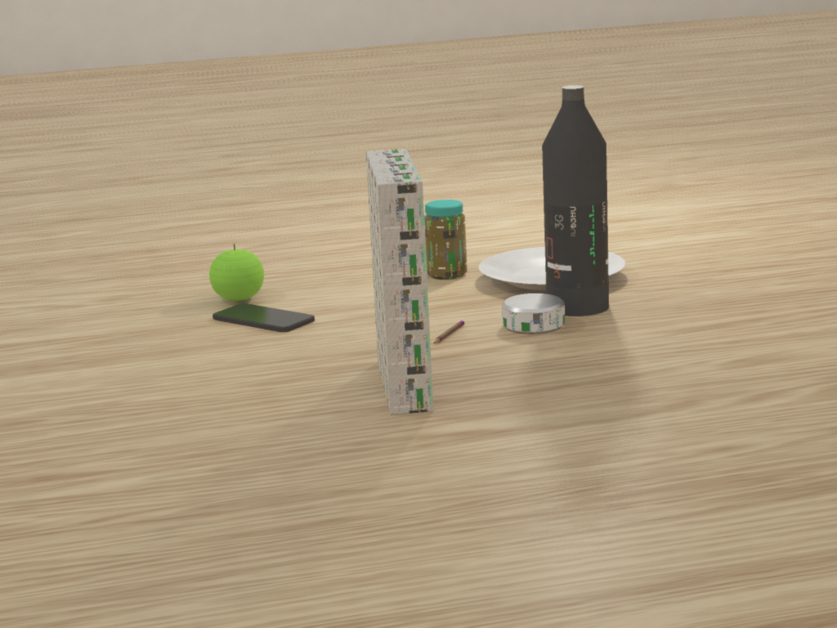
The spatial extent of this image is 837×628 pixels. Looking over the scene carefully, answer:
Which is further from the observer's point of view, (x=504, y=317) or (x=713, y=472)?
(x=504, y=317)

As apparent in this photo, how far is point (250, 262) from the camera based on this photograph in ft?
7.922

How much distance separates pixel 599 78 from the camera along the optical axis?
14.319ft

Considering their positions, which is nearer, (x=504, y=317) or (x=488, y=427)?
(x=488, y=427)

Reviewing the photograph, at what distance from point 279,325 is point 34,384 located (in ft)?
1.161

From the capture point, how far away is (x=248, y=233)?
285.7 cm

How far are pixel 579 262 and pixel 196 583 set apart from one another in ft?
2.985

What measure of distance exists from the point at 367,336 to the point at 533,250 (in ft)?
1.407

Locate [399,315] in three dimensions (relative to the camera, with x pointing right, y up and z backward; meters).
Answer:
(-0.022, -0.001, -1.903)

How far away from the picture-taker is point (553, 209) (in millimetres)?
2255

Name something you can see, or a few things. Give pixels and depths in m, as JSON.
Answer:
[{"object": "box", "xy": [400, 280], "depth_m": 1.891}, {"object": "jar", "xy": [445, 239], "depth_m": 2.478}]

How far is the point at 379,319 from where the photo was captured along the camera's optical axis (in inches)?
79.48

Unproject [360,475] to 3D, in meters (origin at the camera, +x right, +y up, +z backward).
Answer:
(-0.062, -0.172, -1.759)

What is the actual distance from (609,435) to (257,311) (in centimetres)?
69.3

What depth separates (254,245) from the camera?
2.770 m

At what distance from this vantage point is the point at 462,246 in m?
2.494

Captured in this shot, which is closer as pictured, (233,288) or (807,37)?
(233,288)

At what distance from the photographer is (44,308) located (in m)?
2.455
